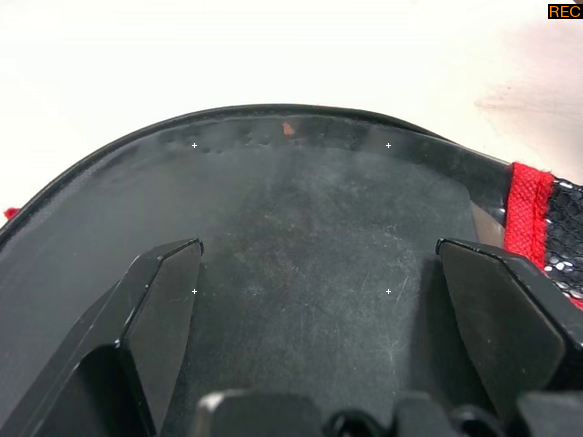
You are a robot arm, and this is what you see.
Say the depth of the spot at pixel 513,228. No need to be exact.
About 12 centimetres
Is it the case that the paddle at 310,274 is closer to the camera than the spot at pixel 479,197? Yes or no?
Yes
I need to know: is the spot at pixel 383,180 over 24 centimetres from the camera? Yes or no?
No
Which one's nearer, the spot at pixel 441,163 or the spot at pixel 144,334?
The spot at pixel 144,334
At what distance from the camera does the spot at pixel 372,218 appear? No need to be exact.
About 12 centimetres
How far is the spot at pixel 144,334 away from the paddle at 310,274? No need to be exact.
About 5 centimetres
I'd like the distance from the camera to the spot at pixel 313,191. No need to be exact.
About 12 centimetres
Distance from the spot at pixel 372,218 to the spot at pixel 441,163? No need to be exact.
About 4 centimetres
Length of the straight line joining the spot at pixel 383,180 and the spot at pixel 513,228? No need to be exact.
About 5 centimetres
